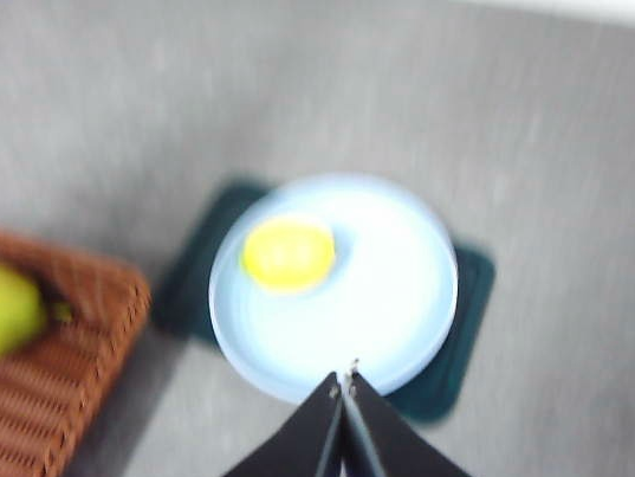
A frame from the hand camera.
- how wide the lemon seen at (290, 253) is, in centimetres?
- My estimate is 7.2 cm.
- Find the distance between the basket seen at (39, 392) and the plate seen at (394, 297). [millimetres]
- About 290 mm.
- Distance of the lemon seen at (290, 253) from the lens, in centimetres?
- 41.1 cm or so.
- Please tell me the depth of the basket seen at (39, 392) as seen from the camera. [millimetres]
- It's roughly 420 mm from the lens.
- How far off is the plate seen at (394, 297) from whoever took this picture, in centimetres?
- The camera is 43.8 cm from the plate seen at (394, 297).
